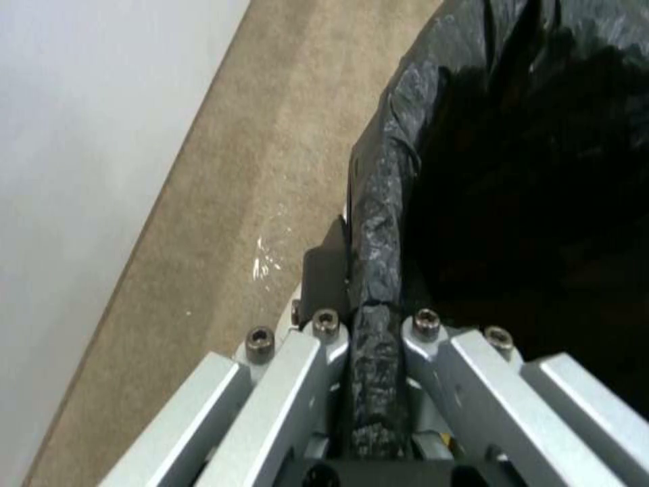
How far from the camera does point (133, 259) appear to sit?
49.8cm

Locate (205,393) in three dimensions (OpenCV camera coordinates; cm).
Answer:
(-2.6, 2.5, 7.3)

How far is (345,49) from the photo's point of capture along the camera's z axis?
2.439 feet

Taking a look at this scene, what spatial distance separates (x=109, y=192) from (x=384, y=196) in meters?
0.433

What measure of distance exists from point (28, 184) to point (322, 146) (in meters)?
0.428

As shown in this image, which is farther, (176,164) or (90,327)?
(176,164)

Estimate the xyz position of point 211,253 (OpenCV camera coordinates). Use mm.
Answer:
(-176, 13, 514)

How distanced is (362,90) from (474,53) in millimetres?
589

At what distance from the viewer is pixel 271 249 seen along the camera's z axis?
525 millimetres

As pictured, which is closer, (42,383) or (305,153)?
(42,383)

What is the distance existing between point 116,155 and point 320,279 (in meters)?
0.423

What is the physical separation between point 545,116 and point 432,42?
2.99 inches

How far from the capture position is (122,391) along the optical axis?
1.394 ft

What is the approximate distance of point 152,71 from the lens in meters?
0.464

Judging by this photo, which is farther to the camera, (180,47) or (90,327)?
(180,47)

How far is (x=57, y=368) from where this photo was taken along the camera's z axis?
0.389 metres

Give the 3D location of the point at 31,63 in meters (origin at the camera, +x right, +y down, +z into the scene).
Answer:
(-0.264, -0.122, 0.295)

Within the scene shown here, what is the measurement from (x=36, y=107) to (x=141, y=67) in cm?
15.6

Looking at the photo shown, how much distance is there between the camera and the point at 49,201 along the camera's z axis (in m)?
0.338

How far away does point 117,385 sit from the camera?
16.82 inches

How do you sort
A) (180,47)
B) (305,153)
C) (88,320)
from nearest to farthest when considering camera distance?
(88,320) → (180,47) → (305,153)

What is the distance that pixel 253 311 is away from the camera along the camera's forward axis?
0.483 meters

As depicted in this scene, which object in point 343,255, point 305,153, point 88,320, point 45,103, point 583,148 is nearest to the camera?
point 343,255
